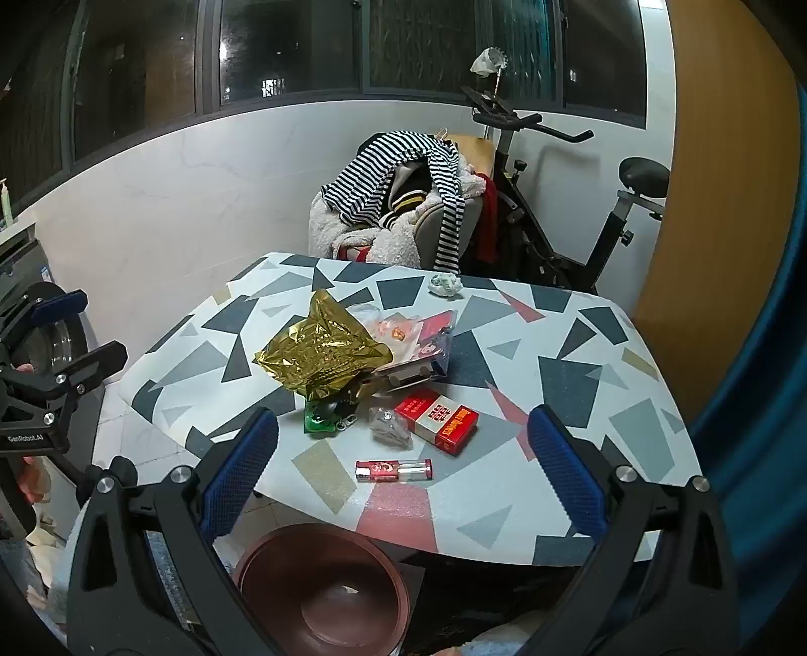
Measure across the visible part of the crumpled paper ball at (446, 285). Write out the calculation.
Real size ≈ 7.0 cm
Opposite edges: (428, 285), (462, 285)
Size in the image = 462 - 428 = 34 px
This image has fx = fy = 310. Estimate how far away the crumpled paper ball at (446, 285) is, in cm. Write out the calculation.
Distance = focal length * real size / size in the image = 310 * 7.0 / 34 = 63.8 cm
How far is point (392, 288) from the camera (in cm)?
66.7
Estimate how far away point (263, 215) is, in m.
1.135
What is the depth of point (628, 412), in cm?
35.6
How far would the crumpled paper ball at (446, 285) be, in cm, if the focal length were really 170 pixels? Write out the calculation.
Distance = focal length * real size / size in the image = 170 * 7.0 / 34 = 35.0 cm
